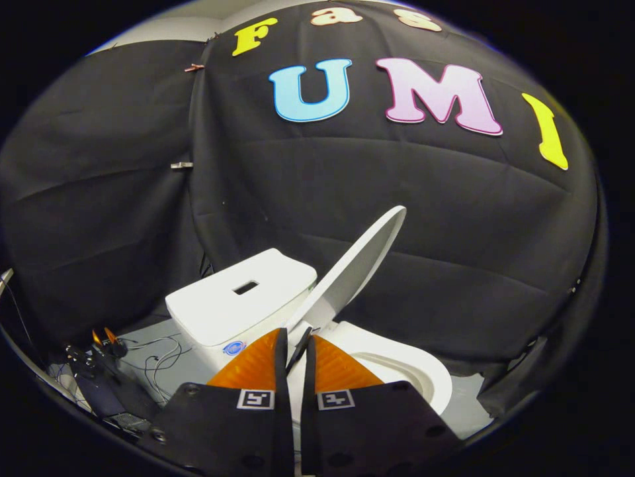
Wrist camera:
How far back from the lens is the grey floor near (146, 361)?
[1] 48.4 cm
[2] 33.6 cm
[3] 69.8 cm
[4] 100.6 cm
[3]
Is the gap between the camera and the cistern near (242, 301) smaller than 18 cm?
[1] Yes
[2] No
[2]
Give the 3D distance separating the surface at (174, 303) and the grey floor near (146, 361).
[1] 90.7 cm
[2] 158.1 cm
[1]
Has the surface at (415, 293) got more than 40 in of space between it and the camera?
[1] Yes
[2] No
[2]
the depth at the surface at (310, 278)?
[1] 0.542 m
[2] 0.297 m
[1]
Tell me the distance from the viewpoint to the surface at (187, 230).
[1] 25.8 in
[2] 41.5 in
[2]
